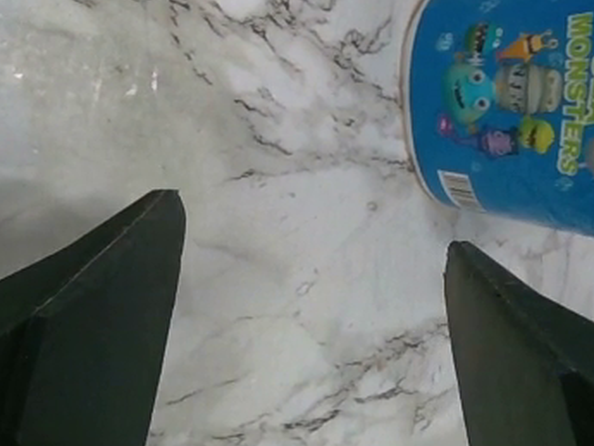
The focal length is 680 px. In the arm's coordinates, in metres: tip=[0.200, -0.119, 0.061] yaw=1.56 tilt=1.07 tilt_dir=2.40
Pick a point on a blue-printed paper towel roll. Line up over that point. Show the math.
Blue-printed paper towel roll: pixel (593, 88)
Where the gripper would land: (159, 223)
Gap right in the picture ~ 0.110 m
Gap up in the picture ~ 0.035 m
Picture right, in the arm's axes = (cos(yaw), sin(yaw)) = (cos(1.56), sin(1.56)) = (0.011, 1.000)
Picture up, in the arm's axes = (-sin(yaw), cos(yaw)) = (-1.000, 0.011)
Move = gap right * picture right + gap up * picture up = 0.110 * (0.011, 1.000) + 0.035 * (-1.000, 0.011) = (-0.034, 0.110) m
Target = tip + move = (0.200, -0.119) + (-0.034, 0.110) = (0.166, -0.009) m
Length of the move = sqrt((-0.034)**2 + 0.110**2) = 0.115 m
Lined up before moving (within 0.02 m)? 0.115 >= 0.02, so no
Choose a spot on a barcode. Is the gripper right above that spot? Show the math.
Barcode: pixel (458, 190)
Where the gripper would land: (159, 223)
Gap right in the picture ~ 0.127 m
Gap up in the picture ~ -0.007 m (measured in the arm's xy plane; from this camera angle, the point appears above the landing spot)
Picture right, in the arm's axes = (cos(yaw), sin(yaw)) = (cos(1.56), sin(1.56)) = (0.011, 1.000)
Picture up, in the arm's axes = (-sin(yaw), cos(yaw)) = (-1.000, 0.011)
Move = gap right * picture right + gap up * picture up = 0.127 * (0.011, 1.000) + (-0.007) * (-1.000, 0.011) = (0.008, 0.127) m
Target = tip + move = (0.200, -0.119) + (0.008, 0.127) = (0.208, 0.008) m
Length of the move = sqrt(0.008**2 + 0.127**2) = 0.127 m
Lined up (within 0.02 m)? 0.127 >= 0.02, so no
